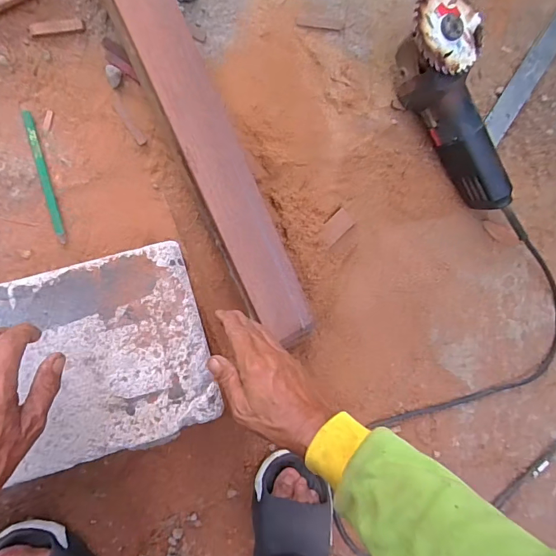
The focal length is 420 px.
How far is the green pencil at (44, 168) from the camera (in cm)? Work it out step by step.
Edge pixels: (25, 110), (63, 243)
Physical size across the line of sight ≈ 17.1 cm
Apparent size = √((63 - 25)² + (243 - 110)²) = 138 px
Distance = focal length · physical size / apparent size = 420 · 17.1 / 138 = 52.0 cm
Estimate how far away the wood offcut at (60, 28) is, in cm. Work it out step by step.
Edge pixels: (28, 30), (85, 25)
Physical size across the line of sight ≈ 7.1 cm
Apparent size = √((85 - 28)² + (30 - 25)²) = 57 px
Distance = focal length · physical size / apparent size = 420 · 7.1 / 57 = 52.3 cm
